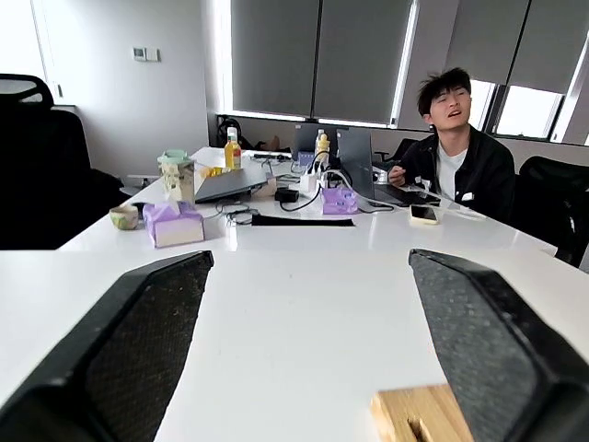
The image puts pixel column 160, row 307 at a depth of 69 millimeters.
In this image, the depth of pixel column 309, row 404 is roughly 285 millimeters.
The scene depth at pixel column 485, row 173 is 1047 millimeters.
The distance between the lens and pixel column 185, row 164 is 690 millimeters.
